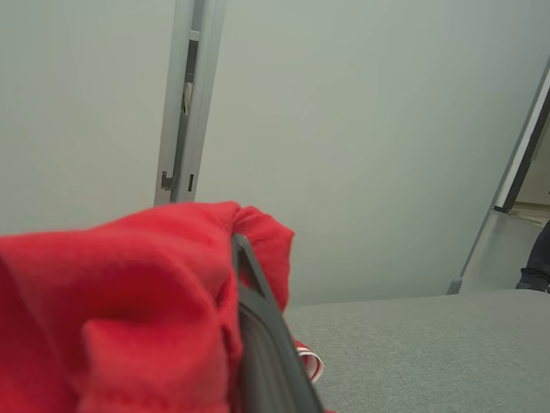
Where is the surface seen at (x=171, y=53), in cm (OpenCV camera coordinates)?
(-17.9, -26.8, 60.2)

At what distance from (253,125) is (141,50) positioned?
254 millimetres

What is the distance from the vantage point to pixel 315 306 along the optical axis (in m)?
0.591

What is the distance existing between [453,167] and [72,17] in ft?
3.184

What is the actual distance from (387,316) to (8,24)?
2.424 feet

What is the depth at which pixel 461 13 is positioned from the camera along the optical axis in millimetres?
880

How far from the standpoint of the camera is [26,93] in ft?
1.648

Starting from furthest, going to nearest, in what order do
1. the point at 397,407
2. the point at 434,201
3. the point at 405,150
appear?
the point at 434,201, the point at 405,150, the point at 397,407

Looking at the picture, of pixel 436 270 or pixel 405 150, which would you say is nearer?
pixel 405 150

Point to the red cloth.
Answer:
(92, 330)

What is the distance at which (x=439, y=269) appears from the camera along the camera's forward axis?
1.177 m

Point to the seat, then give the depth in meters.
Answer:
[517, 369], 0.530 meters

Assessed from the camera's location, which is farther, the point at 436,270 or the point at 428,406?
the point at 436,270

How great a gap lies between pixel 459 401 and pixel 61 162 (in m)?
0.660

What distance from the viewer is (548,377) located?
52.9 cm

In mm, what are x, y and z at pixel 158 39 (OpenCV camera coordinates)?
(-197, -285, 582)

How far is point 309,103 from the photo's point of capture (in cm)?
76.5

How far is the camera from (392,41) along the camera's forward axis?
2.671 ft

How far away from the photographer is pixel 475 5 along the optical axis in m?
0.894
